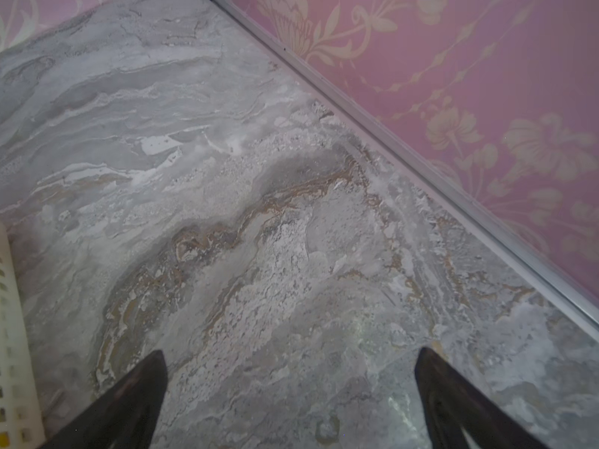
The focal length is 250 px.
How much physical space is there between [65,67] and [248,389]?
1.163 feet

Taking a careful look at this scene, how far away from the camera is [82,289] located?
171 millimetres

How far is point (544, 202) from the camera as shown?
19.5 centimetres

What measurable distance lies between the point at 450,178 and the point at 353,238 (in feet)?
0.418

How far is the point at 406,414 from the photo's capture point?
14.2 cm

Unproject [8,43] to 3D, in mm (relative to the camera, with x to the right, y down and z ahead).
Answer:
(-367, -213, 297)

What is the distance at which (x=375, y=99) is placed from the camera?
263 millimetres

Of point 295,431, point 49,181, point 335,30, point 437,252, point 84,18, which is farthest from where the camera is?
point 84,18

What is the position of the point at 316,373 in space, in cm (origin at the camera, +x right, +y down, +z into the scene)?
(1.0, 8.1, 15.0)

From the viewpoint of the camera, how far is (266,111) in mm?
227

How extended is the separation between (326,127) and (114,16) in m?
0.304

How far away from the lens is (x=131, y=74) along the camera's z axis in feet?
0.830

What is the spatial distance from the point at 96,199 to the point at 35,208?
0.167 feet

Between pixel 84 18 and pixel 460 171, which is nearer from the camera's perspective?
pixel 460 171

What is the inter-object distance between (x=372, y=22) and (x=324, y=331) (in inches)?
9.41

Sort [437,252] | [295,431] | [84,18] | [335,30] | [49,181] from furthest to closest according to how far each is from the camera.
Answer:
[84,18]
[335,30]
[49,181]
[437,252]
[295,431]

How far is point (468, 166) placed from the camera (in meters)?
0.224

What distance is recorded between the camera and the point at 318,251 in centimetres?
17.7

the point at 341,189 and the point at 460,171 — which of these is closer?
the point at 341,189

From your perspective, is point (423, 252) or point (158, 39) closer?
point (423, 252)

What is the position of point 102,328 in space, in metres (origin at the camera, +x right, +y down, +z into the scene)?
(-0.129, 0.063, 0.161)

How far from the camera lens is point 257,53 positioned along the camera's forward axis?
258 millimetres

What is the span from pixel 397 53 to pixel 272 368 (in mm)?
249
